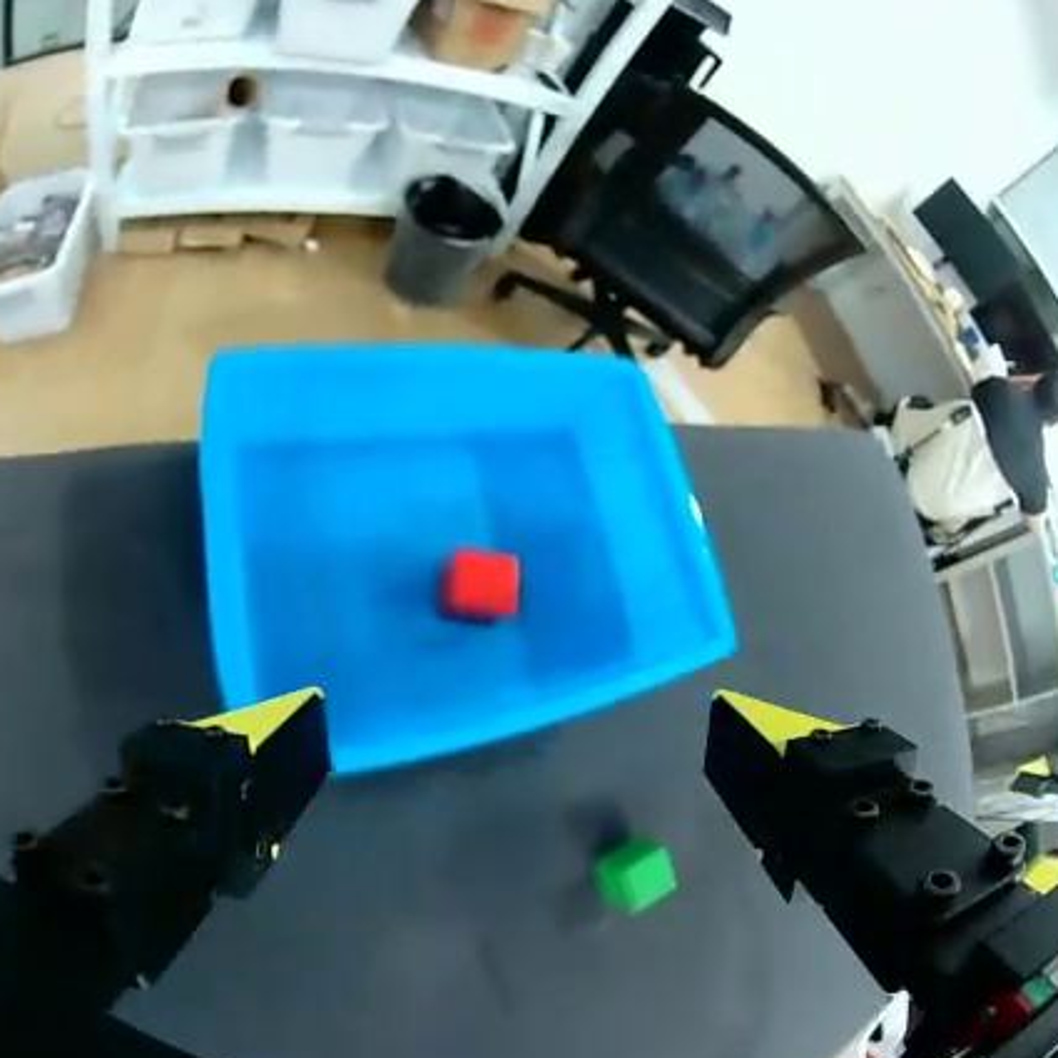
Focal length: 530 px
object width the small red cube (cm): 3.7
depth of the small red cube (cm): 24.0
